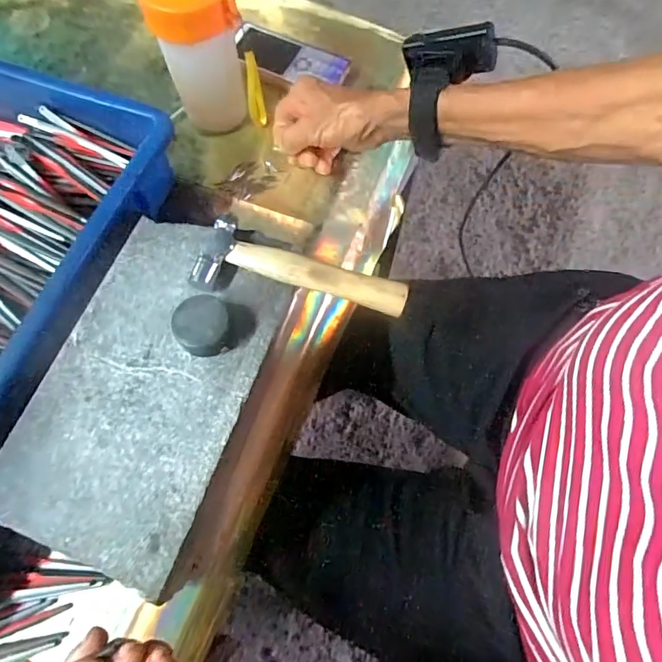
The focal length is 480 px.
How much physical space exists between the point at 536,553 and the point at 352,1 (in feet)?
4.855

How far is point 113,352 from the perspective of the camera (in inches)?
13.02

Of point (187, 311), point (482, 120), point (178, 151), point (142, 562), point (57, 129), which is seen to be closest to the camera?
point (142, 562)

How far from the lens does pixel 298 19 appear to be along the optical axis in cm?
51.7

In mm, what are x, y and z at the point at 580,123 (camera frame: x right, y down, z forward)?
(165, -137, 318)

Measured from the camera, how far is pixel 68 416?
1.029ft

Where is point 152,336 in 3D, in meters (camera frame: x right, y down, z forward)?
(-0.124, 0.004, 0.336)

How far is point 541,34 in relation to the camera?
4.247ft

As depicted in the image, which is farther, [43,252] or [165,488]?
[43,252]

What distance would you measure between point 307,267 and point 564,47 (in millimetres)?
1337

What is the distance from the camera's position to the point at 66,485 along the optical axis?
29.7 centimetres

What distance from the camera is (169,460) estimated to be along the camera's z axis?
12.00 inches

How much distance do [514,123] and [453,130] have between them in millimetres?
47

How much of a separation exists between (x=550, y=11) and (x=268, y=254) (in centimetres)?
143.4

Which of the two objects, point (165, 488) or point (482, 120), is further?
point (482, 120)

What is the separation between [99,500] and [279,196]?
0.290 meters

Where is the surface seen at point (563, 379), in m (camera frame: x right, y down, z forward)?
(0.154, 0.032, 0.320)

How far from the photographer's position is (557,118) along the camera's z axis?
0.324m

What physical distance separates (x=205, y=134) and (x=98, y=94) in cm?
10.3

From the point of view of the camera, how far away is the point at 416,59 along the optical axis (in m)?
0.384

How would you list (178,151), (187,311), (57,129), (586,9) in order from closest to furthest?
(187,311)
(57,129)
(178,151)
(586,9)

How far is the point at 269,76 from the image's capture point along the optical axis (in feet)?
1.559

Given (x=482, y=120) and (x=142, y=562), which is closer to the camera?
(x=142, y=562)
